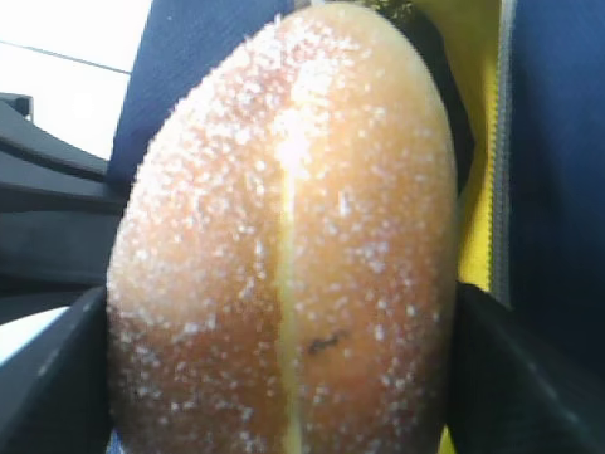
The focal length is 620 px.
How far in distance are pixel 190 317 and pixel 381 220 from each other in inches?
1.24

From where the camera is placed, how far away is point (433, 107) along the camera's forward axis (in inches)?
3.89

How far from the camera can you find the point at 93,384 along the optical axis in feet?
0.33

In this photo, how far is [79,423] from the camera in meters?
0.10

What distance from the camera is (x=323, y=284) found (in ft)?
0.29

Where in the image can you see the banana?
(455, 59)

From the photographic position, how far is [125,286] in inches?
3.83

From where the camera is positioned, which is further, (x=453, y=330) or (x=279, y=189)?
(x=453, y=330)

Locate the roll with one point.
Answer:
(284, 296)

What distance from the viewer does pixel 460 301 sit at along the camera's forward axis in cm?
11.0

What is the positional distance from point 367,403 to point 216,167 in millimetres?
41

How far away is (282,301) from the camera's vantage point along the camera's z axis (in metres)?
0.09

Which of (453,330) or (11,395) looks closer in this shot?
(11,395)

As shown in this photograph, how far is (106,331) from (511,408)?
6.6 centimetres

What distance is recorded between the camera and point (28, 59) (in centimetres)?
58.1

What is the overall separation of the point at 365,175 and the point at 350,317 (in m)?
0.02

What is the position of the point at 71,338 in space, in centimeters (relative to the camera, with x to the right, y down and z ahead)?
(-3.5, 1.7, 9.5)

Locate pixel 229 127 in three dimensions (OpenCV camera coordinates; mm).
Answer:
(-11, -15, 90)
